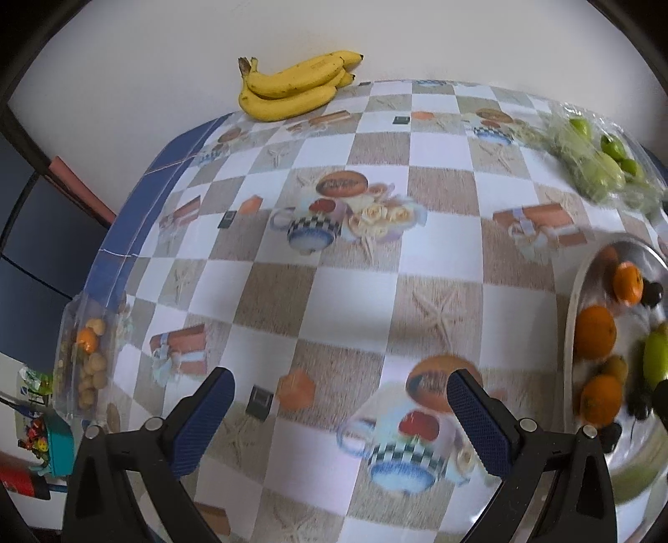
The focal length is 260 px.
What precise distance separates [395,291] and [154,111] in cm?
75.1

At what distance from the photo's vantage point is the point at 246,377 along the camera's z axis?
0.615ft

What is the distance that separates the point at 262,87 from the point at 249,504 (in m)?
0.519

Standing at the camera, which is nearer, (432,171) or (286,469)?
(286,469)

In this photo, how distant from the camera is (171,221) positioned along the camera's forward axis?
308 mm

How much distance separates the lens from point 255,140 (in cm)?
32.8

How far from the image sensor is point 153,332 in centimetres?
23.7

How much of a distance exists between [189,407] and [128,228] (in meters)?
0.491

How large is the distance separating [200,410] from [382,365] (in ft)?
0.400

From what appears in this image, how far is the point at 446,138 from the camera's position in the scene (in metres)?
0.231

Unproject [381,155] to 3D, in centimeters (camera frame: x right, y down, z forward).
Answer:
(4.6, -14.7, 24.2)

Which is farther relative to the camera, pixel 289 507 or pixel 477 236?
pixel 477 236

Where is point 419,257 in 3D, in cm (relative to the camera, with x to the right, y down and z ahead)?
(6.3, -2.8, 19.0)

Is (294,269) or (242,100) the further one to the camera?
(242,100)

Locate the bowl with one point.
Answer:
(570, 334)

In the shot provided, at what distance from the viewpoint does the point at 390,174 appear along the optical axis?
0.229 meters

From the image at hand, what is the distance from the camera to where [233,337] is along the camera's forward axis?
0.205 m

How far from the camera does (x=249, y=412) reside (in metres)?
0.175
